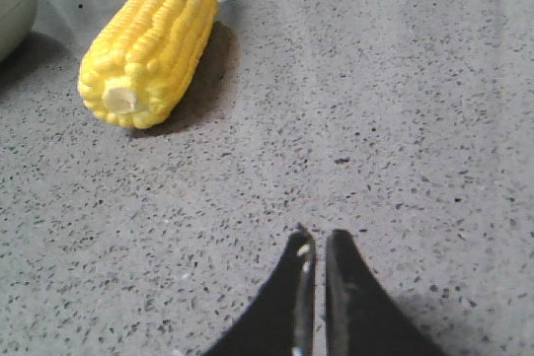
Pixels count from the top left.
move to the yellow corn in tool frame: 7.9 centimetres left, 2.3 centimetres up and 11.6 centimetres forward
